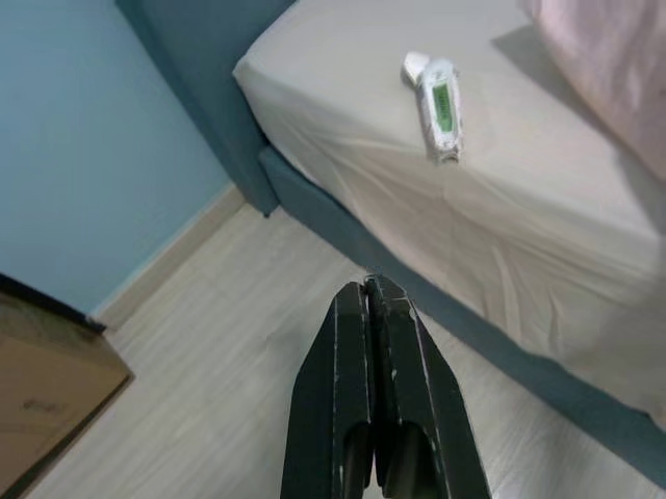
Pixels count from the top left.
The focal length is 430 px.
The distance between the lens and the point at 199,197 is 92.6 centimetres.
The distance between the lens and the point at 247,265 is 96.4 centimetres.
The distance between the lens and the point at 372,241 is 73.4 centimetres.
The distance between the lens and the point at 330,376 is 7.2 centimetres.
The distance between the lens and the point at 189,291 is 96.1 centimetres.
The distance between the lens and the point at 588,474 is 66.5 centimetres.
